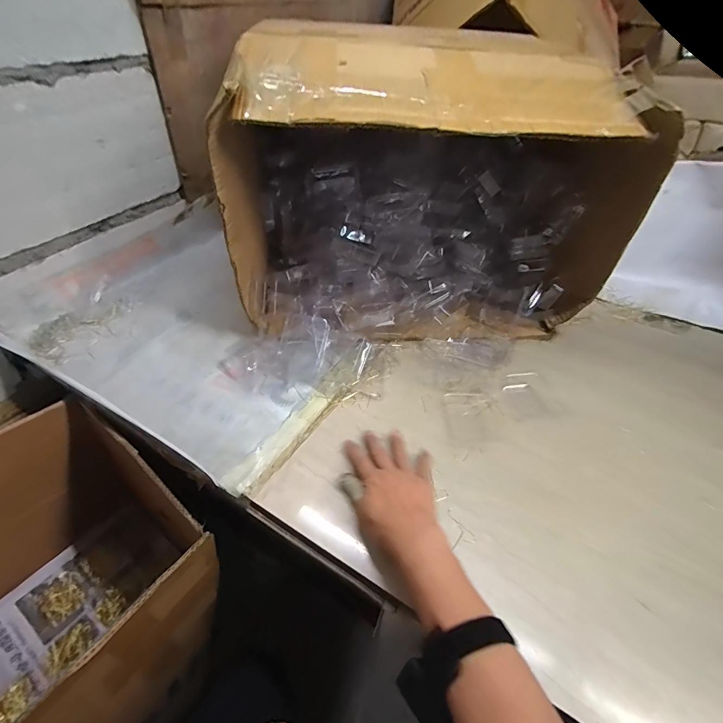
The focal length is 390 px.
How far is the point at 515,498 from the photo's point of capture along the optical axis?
484mm

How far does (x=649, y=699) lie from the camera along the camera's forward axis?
342mm

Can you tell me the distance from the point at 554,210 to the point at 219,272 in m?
0.642

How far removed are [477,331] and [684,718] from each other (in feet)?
1.692

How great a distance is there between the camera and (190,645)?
0.542 m

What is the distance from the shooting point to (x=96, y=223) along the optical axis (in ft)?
2.237

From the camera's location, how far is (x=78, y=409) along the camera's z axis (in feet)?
1.978

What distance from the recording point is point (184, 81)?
0.699m

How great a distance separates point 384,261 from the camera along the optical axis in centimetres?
71.3

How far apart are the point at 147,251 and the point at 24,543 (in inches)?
21.36

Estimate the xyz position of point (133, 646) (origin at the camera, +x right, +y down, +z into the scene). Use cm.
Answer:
(-24.1, 30.1, 41.6)

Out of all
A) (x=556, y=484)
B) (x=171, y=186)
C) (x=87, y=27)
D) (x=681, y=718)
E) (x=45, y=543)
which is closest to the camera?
(x=681, y=718)

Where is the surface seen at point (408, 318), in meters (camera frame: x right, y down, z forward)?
(0.084, -0.075, 0.692)

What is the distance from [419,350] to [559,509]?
306mm

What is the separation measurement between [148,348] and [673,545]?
75.2cm

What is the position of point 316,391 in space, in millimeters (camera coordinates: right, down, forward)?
(-67, 45, 591)

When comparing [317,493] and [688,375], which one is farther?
[688,375]

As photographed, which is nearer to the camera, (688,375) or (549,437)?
(549,437)

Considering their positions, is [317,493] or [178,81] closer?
[317,493]

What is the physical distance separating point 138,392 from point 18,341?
25.6 cm

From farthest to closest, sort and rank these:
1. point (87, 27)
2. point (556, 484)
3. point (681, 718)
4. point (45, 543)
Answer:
point (45, 543)
point (87, 27)
point (556, 484)
point (681, 718)

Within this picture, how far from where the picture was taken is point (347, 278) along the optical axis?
0.630 meters

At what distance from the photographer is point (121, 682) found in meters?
0.424
